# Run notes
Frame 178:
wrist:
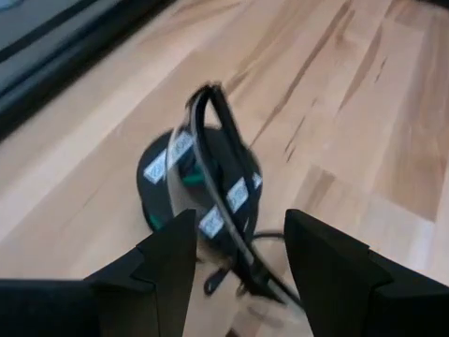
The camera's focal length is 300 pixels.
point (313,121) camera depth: 24.0 centimetres.
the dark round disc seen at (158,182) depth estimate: 15.7 centimetres.
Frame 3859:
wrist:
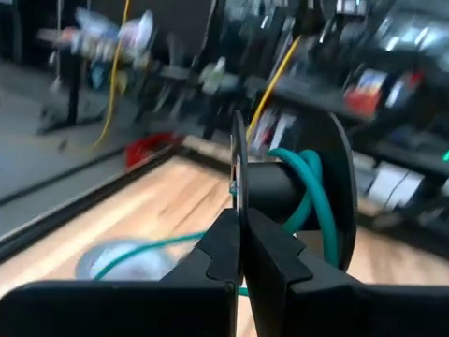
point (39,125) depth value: 271.8 centimetres.
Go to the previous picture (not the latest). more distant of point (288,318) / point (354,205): Point (354,205).
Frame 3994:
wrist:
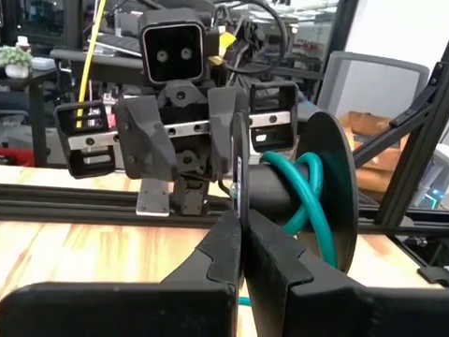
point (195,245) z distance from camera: 43.9 centimetres.
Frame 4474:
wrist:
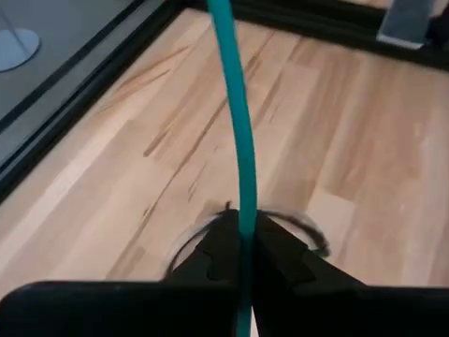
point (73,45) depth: 173.9 centimetres.
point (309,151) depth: 32.1 centimetres.
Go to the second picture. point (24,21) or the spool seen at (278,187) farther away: Point (24,21).
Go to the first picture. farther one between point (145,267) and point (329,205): Point (329,205).
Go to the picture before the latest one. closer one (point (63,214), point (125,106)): Point (125,106).
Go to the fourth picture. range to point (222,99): 36.3 centimetres.
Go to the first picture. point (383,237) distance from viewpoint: 19.7 centimetres.
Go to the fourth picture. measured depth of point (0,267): 25.5 centimetres.
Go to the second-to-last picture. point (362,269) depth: 45.8 centimetres.
